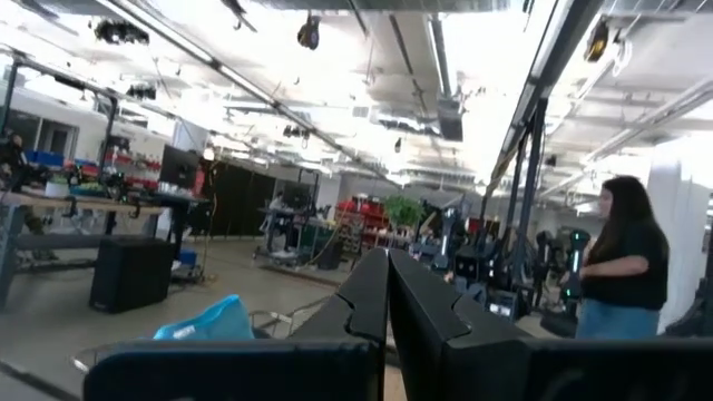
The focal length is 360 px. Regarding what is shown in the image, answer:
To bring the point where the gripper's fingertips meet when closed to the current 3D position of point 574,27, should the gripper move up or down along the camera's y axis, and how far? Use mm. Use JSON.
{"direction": "up", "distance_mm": 1083}

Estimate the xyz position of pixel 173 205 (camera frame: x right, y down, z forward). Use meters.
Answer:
(-1.952, 0.019, 3.764)

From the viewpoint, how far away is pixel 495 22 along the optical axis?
274.0cm

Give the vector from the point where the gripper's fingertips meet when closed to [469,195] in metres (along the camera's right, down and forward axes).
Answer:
(1.505, -0.133, 4.855)

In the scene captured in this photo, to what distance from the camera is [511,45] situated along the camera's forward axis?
2951 millimetres

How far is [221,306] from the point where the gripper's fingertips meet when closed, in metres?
0.40

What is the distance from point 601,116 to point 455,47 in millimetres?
1977

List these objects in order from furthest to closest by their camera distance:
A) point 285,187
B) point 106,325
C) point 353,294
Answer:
point 285,187, point 106,325, point 353,294

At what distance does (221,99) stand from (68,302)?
337.2 centimetres

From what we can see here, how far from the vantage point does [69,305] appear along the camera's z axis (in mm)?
2670

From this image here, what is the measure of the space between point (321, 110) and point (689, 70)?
4.00m

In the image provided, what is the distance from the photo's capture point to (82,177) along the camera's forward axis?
120.04 inches

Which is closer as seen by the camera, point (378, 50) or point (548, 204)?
point (378, 50)

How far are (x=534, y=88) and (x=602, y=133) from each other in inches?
72.27

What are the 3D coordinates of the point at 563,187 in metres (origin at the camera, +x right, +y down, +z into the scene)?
(2.733, -0.215, 4.812)

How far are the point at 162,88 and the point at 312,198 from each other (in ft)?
8.77

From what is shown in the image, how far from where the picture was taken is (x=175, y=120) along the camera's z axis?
4.97m

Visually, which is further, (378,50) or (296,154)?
(296,154)

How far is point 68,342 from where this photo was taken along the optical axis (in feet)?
7.08

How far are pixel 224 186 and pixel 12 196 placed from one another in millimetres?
2397

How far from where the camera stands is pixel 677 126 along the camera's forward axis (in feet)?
11.82

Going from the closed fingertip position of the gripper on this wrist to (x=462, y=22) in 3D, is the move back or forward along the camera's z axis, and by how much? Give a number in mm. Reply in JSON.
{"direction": "forward", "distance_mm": 2702}

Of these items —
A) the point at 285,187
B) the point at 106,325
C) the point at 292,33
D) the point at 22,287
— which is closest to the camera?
the point at 106,325

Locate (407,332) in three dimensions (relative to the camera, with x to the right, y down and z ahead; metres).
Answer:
(0.011, 0.029, 0.082)

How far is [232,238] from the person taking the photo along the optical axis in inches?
193.82

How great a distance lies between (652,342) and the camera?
0.116ft

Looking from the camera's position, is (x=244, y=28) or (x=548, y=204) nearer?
(x=244, y=28)
